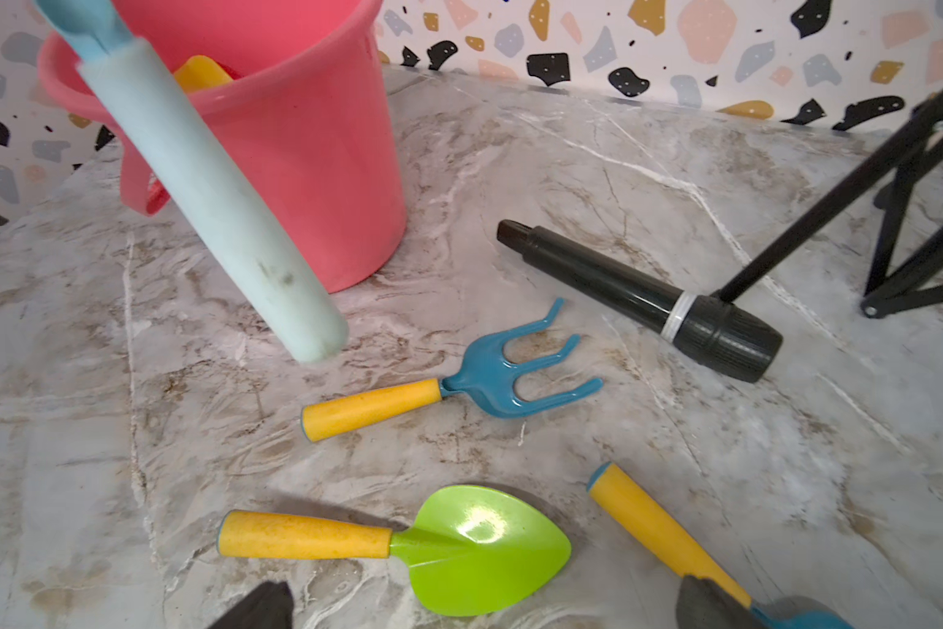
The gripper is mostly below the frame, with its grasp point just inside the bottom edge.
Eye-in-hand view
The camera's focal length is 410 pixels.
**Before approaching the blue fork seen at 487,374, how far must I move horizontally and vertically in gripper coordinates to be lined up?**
4 millimetres left, then 59 millimetres down

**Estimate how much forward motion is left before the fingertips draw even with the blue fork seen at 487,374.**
218 millimetres

